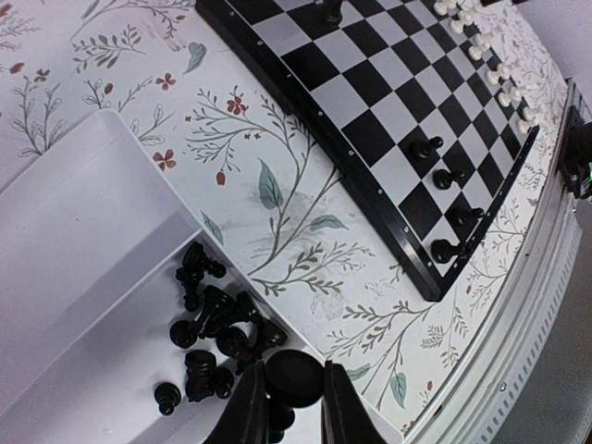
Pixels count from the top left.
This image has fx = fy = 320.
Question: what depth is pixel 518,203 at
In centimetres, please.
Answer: approx. 28.0 cm

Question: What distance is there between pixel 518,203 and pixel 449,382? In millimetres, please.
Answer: approx. 199 mm

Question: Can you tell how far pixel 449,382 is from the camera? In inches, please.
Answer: approx. 8.7 in

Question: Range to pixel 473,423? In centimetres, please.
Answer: approx. 22.5 cm

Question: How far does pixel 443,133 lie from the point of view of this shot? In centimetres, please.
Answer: approx. 22.8 cm

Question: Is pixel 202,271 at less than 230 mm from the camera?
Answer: yep

